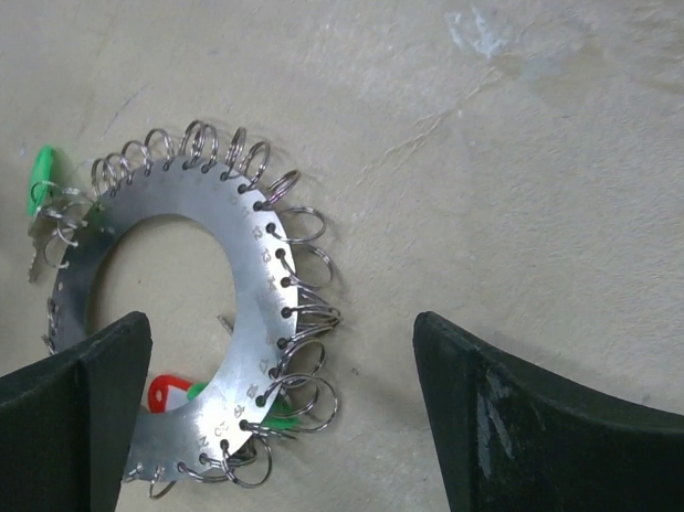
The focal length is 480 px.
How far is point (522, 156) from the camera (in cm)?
16.3
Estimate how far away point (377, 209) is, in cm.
18.3
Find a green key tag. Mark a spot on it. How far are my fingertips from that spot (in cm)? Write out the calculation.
Where the fingertips would meet: pixel (282, 321), depth ≈ 15.0 cm
Green key tag: pixel (39, 177), depth ≈ 24.8 cm
Forward = object depth − fingertip depth = 24.8 − 15.0 = 9.8 cm
Right of the fingertips ≈ -12.7 cm
Down from the fingertips ≈ -6.5 cm
Straight-line distance = √(forward² + right² + down²) = √(9.8² + (-12.7)² + (-6.5)²) = 17.3 cm
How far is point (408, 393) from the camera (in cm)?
17.7
